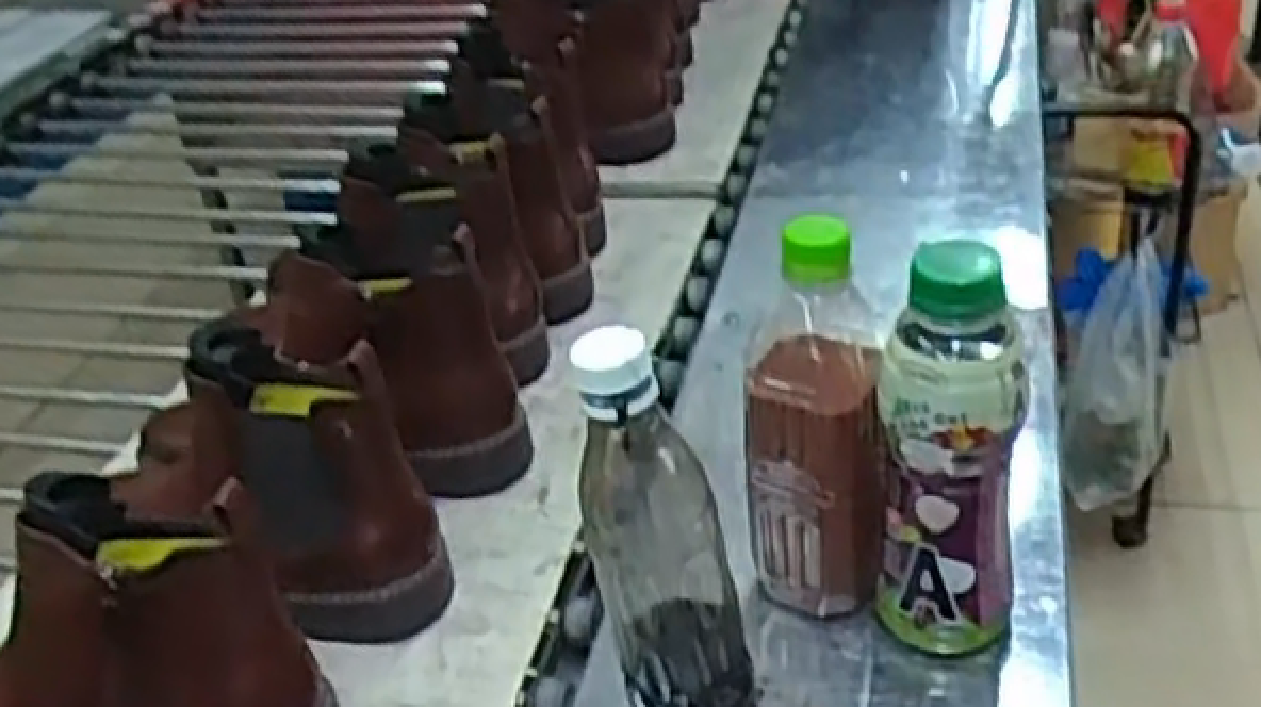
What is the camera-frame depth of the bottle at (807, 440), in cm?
63.6
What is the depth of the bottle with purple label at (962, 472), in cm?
60.2
